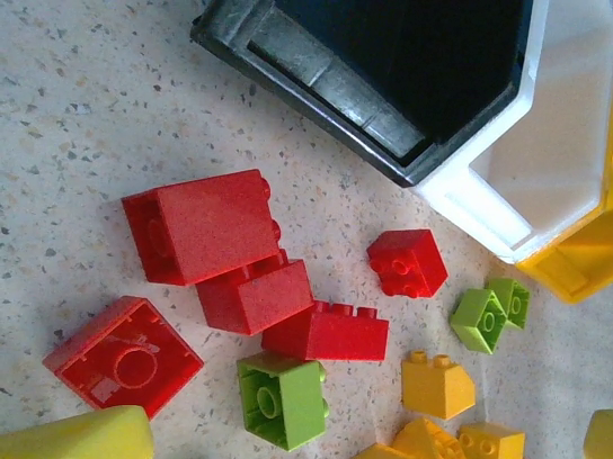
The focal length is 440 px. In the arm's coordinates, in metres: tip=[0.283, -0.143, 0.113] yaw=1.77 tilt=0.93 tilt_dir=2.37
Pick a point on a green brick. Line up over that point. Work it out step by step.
Green brick: pixel (284, 404)
Where the gripper would land: (192, 370)
Gap right in the image: about 0.032 m
Gap up in the image: about -0.017 m
Image right, in the arm's axes = (cos(yaw), sin(yaw)) = (cos(1.77), sin(1.77)) = (-0.198, 0.980)
Image up, in the arm's axes = (-sin(yaw), cos(yaw)) = (-0.980, -0.198)
Move = gap right * image right + gap up * image up = 0.032 * (-0.198, 0.980) + (-0.017) * (-0.980, -0.198) = (0.010, 0.035) m
New position = tip + move = (0.283, -0.143) + (0.010, 0.035) = (0.293, -0.108) m
Distance to move = sqrt(0.010^2 + 0.035^2) = 0.036 m
Already lined up (within 0.02 m)? 0.036 >= 0.02, so no
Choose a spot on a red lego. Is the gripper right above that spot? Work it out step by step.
Red lego: pixel (126, 359)
Where the gripper would land: (192, 370)
Gap right in the image: about -0.020 m
Gap up in the image: about 0.006 m
Image right, in the arm's axes = (cos(yaw), sin(yaw)) = (cos(1.77), sin(1.77)) = (-0.198, 0.980)
Image up, in the arm's axes = (-sin(yaw), cos(yaw)) = (-0.980, -0.198)
Move = gap right * image right + gap up * image up = -0.020 * (-0.198, 0.980) + 0.006 * (-0.980, -0.198) = (-0.002, -0.021) m
New position = tip + move = (0.283, -0.143) + (-0.002, -0.021) = (0.281, -0.164) m
Distance to move = sqrt((-0.002)^2 + (-0.021)^2) = 0.021 m
Lined up (within 0.02 m)? 0.021 >= 0.02, so no
